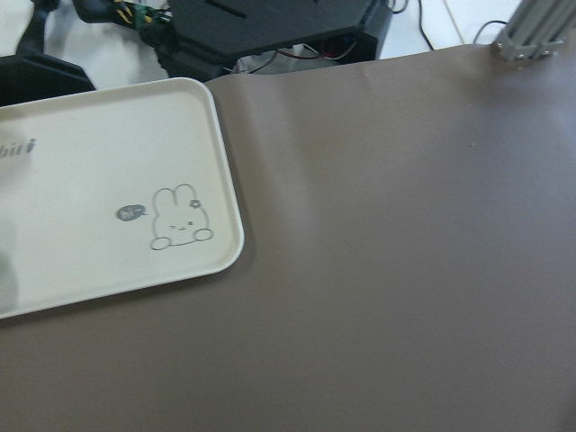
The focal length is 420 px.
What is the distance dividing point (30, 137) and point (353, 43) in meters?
0.419

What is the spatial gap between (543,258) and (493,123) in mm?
156

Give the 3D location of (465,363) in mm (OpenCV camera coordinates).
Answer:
(160, 131, 378)

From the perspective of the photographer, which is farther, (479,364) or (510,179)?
(510,179)

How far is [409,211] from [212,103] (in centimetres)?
23.7

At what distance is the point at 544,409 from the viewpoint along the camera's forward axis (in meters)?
0.366

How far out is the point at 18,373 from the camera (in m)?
0.363

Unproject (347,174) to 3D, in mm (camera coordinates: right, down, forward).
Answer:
(62, -46, 438)

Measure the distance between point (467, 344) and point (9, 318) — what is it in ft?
1.373

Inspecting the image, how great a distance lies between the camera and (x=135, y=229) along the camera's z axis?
0.410 m

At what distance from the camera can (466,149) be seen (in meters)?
0.452

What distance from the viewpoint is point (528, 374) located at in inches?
14.79

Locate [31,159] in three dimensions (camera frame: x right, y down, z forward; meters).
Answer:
(-0.265, -0.061, 0.431)

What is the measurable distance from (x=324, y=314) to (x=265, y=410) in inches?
3.82

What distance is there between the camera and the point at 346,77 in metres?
0.478

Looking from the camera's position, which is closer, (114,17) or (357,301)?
(357,301)

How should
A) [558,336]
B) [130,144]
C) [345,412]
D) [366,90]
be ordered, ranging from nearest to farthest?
[345,412]
[558,336]
[130,144]
[366,90]

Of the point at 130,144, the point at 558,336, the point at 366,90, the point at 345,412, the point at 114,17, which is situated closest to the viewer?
the point at 345,412

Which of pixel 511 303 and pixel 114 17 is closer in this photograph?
pixel 511 303

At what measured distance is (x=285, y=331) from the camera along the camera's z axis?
1.255 ft

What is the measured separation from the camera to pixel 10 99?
0.456 m

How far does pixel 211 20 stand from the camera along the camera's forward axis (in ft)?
1.569

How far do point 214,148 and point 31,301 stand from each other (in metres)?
0.226
